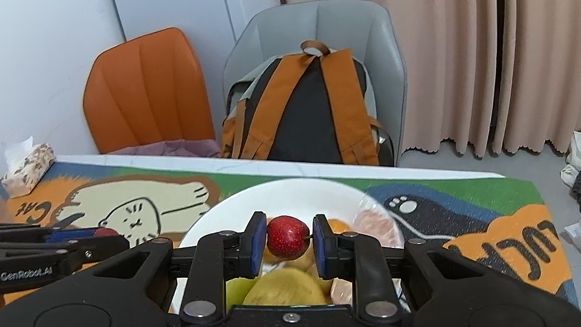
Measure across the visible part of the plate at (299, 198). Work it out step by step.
Physical size ≈ 17.0 cm
Edge pixels: (200, 218), (365, 194)
Size in the image = √((365 - 200)² + (218 - 194)²) = 167 px
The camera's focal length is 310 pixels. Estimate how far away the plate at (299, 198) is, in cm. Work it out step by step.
Distance from the camera = focal length · physical size / size in the image = 310 · 17.0 / 167 = 31.6 cm
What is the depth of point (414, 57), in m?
1.284
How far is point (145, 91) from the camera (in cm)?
101.1
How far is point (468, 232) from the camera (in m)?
0.270
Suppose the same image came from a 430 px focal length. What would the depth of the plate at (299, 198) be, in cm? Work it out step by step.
Distance from the camera = focal length · physical size / size in the image = 430 · 17.0 / 167 = 43.8 cm
